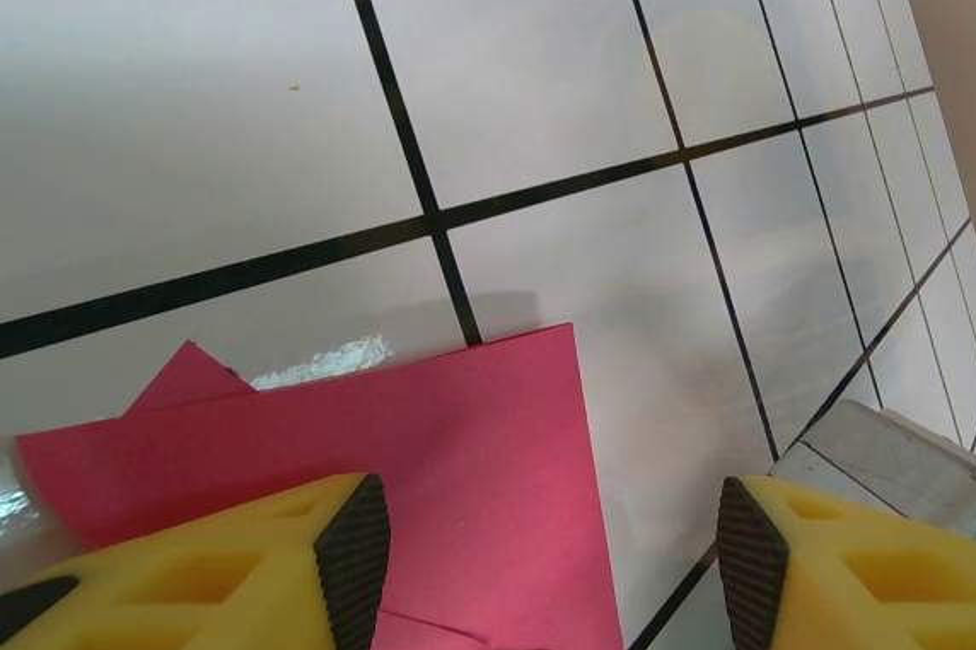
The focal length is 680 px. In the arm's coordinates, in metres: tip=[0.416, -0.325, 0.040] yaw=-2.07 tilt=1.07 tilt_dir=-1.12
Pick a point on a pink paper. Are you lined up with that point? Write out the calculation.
Pink paper: pixel (475, 442)
Spot straight below the gripper: (424, 503)
Gap right in the picture ≈ 0.010 m
Gap up in the picture ≈ 0.010 m
Picture right, in the arm's axes = (cos(yaw), sin(yaw)) = (cos(-2.07), sin(-2.07)) = (-0.479, -0.878)
Picture up, in the arm's axes = (-sin(yaw), cos(yaw)) = (0.878, -0.479)
Move = gap right × picture right + gap up × picture up = 0.010 × (-0.479, -0.878) + 0.010 × (0.878, -0.479) = (0.004, -0.014) m
Goal = tip + move = (0.416, -0.325) + (0.004, -0.014) = (0.420, -0.339) m
Distance to move = √(0.004² + (-0.014)²) = 0.015 m
Lined up (within 0.02 m)? 0.015 < 0.02, so yes
